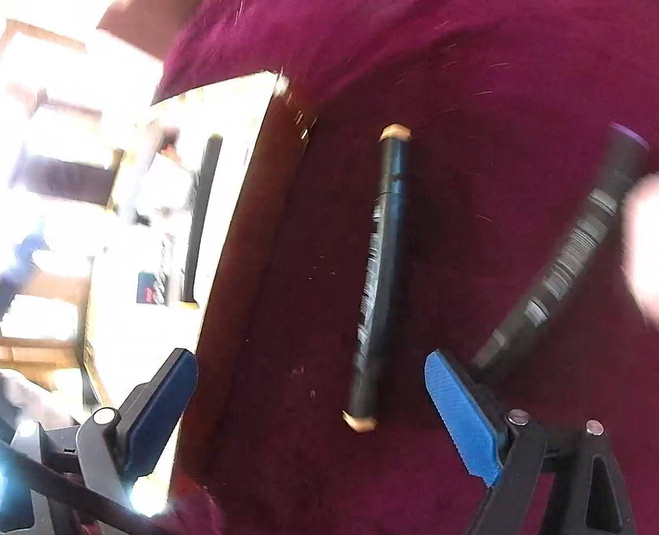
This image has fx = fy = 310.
From where the picture was taken, the point at [59, 157] is about 19.6 inches away.
The distance from the camera to the point at [480, 409] is 2.9 inches.
When the point at [267, 252] and the point at [430, 166] are compared by distance to the camera, the closer is the point at [430, 166].
The depth of the point at [414, 484] is 5.0 inches.
The distance between the camera and the point at [372, 22] comes out to 6.9 inches.
The z-distance from the camera to the point at [416, 33] is 6.1 inches.
